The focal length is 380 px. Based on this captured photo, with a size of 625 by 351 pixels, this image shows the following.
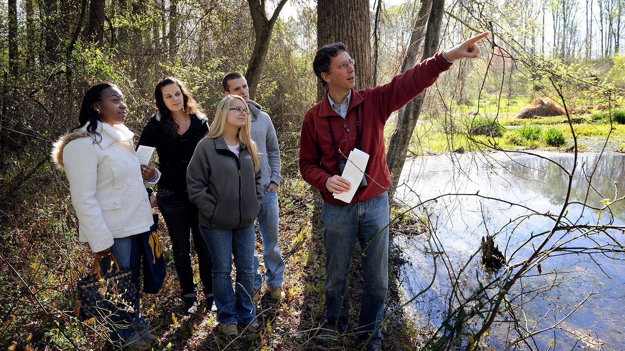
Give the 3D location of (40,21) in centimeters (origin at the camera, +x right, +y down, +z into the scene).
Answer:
(-442, -250, 621)

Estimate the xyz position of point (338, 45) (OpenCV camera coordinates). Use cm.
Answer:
(18, -91, 268)

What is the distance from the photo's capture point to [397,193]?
796 centimetres

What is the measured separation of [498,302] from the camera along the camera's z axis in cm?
161

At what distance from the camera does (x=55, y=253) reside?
4.07 meters

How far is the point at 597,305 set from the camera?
162 inches

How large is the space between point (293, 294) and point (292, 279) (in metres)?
0.42

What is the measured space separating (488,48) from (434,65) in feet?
15.0

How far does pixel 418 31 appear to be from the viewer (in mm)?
5828

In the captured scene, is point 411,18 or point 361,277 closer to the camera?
point 361,277

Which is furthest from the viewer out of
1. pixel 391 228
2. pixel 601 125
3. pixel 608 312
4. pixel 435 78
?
pixel 601 125

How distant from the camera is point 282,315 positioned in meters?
3.39

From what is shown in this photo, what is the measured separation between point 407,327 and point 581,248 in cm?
214

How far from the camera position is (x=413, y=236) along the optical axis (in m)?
5.99

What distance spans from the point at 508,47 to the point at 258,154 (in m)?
3.91

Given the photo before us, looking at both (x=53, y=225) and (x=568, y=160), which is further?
(x=568, y=160)

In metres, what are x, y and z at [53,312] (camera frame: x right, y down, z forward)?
(-1.98, 1.05, 2.91)

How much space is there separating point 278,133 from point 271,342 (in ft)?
20.9

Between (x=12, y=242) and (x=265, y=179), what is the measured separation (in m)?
3.07

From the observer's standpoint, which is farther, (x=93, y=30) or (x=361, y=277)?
(x=93, y=30)

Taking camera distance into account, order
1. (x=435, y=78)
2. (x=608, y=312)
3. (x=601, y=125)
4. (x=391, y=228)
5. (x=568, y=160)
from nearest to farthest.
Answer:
(x=435, y=78), (x=608, y=312), (x=391, y=228), (x=568, y=160), (x=601, y=125)

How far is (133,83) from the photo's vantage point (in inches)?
234

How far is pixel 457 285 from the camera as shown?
201 centimetres
